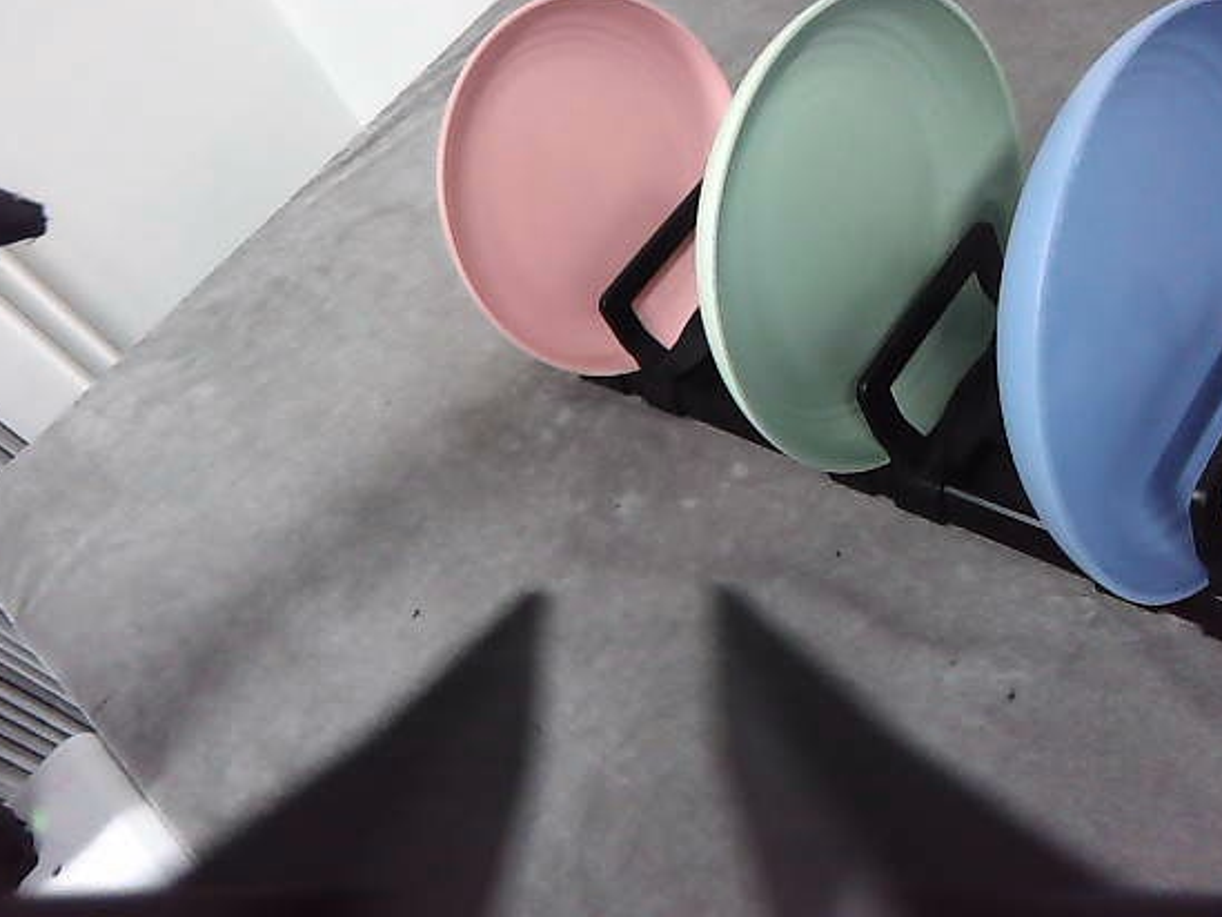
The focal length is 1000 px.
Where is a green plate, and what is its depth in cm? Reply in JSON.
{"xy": [864, 148], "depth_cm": 42.0}
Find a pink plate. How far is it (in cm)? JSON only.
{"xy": [588, 105], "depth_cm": 54.7}
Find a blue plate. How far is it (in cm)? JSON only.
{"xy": [1163, 250], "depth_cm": 36.1}
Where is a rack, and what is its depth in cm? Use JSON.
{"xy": [949, 472], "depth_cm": 43.4}
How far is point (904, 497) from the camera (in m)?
0.443
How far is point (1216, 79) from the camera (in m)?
0.347
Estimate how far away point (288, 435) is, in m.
0.695
